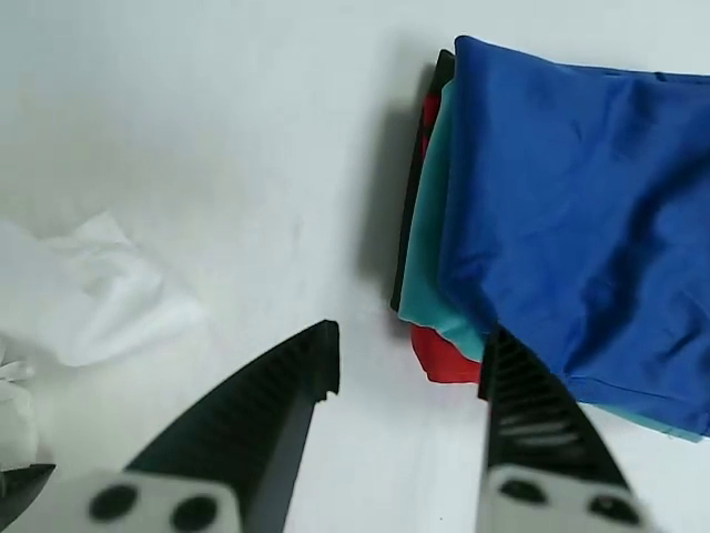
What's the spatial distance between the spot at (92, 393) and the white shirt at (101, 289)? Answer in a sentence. The spot at (92, 393) and the white shirt at (101, 289) sit about 5.2 cm from each other.
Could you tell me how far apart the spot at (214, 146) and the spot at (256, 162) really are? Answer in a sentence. The distance from the spot at (214, 146) to the spot at (256, 162) is 2.3 cm.
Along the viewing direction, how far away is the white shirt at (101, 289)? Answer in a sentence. From the viewpoint of this photo, the white shirt at (101, 289) is 25.2 cm away.
